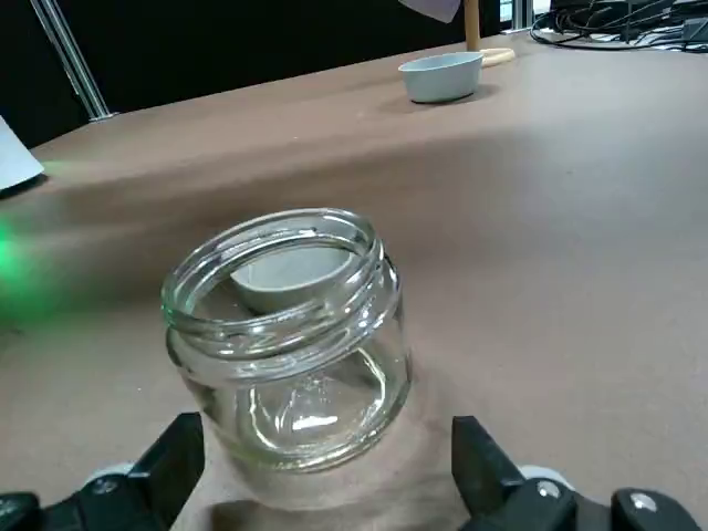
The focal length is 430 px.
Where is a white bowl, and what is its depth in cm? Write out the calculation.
Location: (448, 76)
Edge pixels: (405, 84), (480, 71)
Apparent size = √((480 - 405)² + (84 - 71)²) = 76 px
True size ≈ 10.2 cm
Depth = focal length · true size / apparent size = 430 · 10.2 / 76 = 57.7 cm
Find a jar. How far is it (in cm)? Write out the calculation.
Location: (315, 401)
Edge pixels: (238, 224), (354, 455)
Apparent size = √((354 - 238)² + (455 - 224)²) = 258 px
True size ≈ 10.4 cm
Depth = focal length · true size / apparent size = 430 · 10.4 / 258 = 17.3 cm
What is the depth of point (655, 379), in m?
0.160
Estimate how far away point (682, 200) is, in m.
0.263
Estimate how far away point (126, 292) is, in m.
0.294
